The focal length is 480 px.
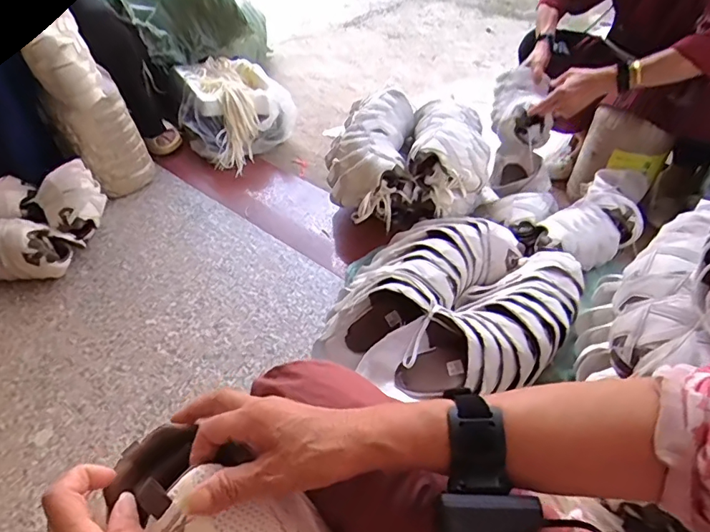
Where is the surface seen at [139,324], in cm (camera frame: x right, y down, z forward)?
(-47.9, 12.9, 106.0)

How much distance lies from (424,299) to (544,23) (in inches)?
39.82

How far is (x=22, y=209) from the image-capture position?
1232 mm

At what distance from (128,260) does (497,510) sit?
3.704 feet

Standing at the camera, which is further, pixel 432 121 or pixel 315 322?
pixel 432 121

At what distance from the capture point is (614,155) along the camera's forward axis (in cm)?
135.0

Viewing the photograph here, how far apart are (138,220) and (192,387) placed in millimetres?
593

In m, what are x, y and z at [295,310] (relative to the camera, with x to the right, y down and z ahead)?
(-0.134, 0.100, 1.073)

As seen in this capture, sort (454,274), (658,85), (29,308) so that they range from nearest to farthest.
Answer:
(454,274)
(29,308)
(658,85)

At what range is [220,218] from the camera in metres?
1.316

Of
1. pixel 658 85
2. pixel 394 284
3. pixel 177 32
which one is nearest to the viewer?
pixel 394 284

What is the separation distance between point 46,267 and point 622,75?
1.477 metres

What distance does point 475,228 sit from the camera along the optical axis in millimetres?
1059

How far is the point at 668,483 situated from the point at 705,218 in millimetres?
617

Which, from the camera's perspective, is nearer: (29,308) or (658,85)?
(29,308)

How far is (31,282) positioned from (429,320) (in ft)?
3.148

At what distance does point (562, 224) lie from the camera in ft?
3.785

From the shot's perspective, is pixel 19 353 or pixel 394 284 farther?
pixel 19 353

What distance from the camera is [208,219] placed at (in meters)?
1.311

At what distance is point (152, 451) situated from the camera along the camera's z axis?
361 mm

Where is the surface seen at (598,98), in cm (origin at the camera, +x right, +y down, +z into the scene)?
(66.1, -45.5, 129.7)

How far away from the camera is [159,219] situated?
4.330ft

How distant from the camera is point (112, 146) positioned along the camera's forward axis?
50.82 inches
